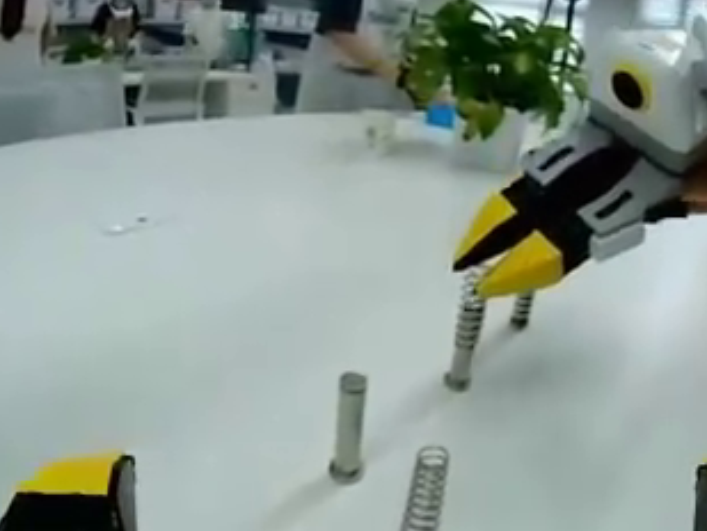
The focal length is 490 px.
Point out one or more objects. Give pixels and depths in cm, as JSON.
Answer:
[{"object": "bare pin", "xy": [351, 426], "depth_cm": 20.1}, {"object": "potted plant", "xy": [495, 72], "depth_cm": 80.0}, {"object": "loose spring", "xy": [431, 495], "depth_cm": 20.0}]

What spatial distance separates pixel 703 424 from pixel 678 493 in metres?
0.077

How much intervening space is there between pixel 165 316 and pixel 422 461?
0.208 m

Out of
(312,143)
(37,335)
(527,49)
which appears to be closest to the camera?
(37,335)

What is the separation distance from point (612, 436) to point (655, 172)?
6.10 inches

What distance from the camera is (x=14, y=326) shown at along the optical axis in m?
0.287

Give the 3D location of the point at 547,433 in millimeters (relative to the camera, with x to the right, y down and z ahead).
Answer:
(106, 97, 245)

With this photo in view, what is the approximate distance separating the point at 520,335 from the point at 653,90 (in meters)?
0.206

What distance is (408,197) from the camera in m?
0.660

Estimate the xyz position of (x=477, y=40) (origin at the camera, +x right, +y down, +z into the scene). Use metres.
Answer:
(0.216, -0.413, 0.796)

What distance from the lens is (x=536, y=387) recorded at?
0.285 metres

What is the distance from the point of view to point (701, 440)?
22.8 cm

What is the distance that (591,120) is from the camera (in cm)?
26.0

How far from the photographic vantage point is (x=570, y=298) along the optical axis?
40.7 cm

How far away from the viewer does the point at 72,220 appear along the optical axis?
478 millimetres

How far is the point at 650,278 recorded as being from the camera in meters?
0.466

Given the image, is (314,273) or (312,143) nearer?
(314,273)
